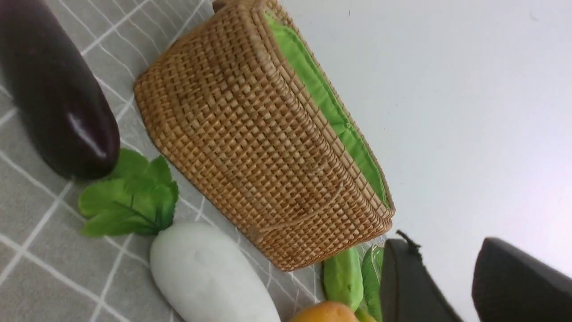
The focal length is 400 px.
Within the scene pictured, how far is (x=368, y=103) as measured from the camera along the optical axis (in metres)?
0.796

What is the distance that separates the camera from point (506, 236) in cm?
96.7

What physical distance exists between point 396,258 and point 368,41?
68.8 centimetres

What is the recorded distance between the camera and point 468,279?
104.7cm

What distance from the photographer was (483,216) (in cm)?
93.5

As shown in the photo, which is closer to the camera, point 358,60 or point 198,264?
point 198,264

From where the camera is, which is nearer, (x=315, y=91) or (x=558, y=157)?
(x=315, y=91)

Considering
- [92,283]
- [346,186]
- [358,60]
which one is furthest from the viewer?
[358,60]

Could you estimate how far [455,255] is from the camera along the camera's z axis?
3.288 feet

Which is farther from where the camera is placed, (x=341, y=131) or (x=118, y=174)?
(x=341, y=131)

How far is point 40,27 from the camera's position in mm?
249

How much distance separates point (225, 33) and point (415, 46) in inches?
20.56

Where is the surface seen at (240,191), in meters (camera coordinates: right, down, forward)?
(-0.038, 0.025, 0.332)

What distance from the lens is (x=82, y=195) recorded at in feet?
0.756

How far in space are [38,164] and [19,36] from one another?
0.077 meters

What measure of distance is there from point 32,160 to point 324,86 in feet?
1.027

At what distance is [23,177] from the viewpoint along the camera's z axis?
224mm

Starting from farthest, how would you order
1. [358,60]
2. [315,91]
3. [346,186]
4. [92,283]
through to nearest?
[358,60]
[315,91]
[346,186]
[92,283]

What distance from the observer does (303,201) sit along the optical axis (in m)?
0.337

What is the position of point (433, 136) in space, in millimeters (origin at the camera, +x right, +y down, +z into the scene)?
(303, -50, 830)

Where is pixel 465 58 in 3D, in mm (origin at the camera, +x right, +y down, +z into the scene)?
(329, -188, 743)

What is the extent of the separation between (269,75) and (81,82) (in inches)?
4.70

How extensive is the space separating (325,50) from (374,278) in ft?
1.334
